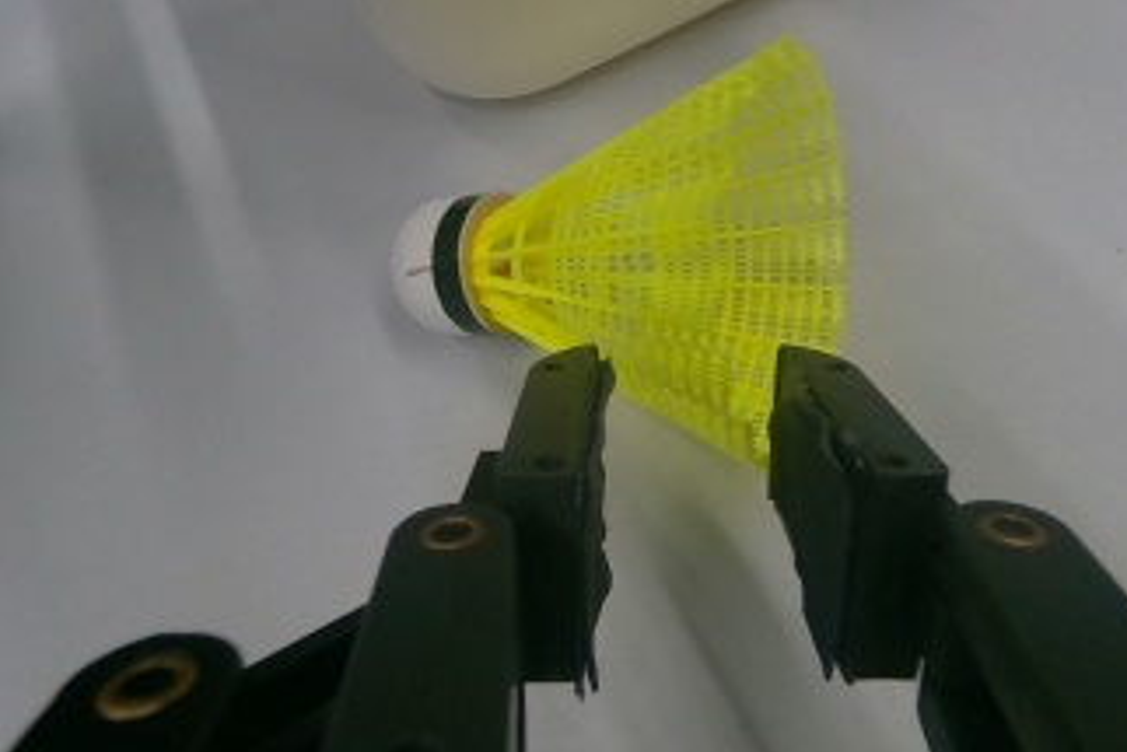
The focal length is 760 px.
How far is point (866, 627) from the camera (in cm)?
7.6
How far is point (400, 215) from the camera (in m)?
0.169
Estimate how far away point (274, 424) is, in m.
0.150
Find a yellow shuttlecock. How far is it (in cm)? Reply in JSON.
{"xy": [659, 257], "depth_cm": 11.1}
